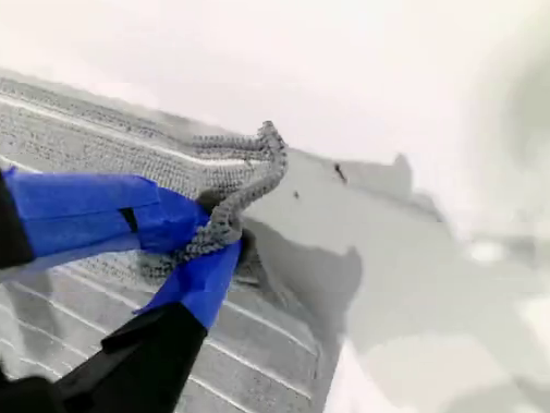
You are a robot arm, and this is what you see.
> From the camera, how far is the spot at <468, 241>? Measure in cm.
Measured from the camera, the spot at <468, 241> is 18.3 cm away.
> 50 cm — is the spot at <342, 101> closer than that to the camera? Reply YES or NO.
YES.
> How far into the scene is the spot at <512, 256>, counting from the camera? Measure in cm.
From the viewpoint of this photo, the spot at <512, 256> is 17.8 cm away.
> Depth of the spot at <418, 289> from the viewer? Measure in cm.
The estimated depth of the spot at <418, 289> from the camera is 19.7 cm.
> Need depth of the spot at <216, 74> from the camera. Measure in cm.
The estimated depth of the spot at <216, 74> from the camera is 20.8 cm.
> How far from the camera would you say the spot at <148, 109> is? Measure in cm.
From the lens, the spot at <148, 109> is about 22.7 cm away.
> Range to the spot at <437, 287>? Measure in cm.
The scene depth at the spot at <437, 287> is 19.3 cm.
